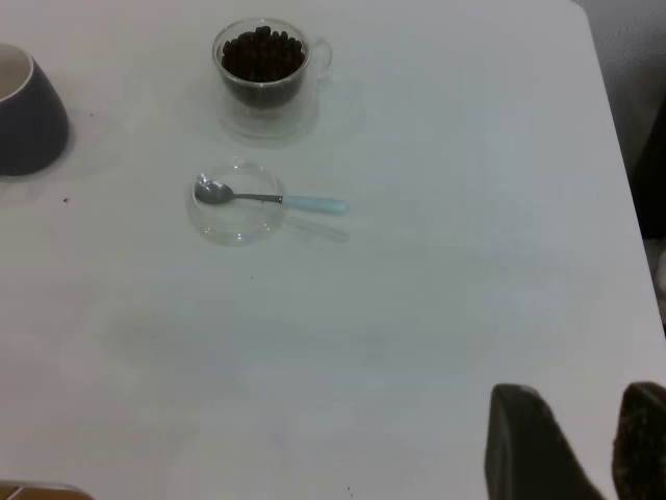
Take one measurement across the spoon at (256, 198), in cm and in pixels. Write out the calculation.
Physical size ≈ 12.9 cm
Opposite edges: (195, 187), (338, 214)
Apparent size = sqrt((338 - 195)^2 + (214 - 187)^2) = 146 px
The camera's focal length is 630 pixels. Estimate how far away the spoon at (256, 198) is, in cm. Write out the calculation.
Depth = focal length * physical size / apparent size = 630 * 12.9 / 146 = 55.7 cm
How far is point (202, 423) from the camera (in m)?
0.46
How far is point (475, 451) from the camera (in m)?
0.45
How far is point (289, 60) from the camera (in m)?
0.57
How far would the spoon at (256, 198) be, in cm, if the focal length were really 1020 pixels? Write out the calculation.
Depth = focal length * physical size / apparent size = 1020 * 12.9 / 146 = 90.1 cm
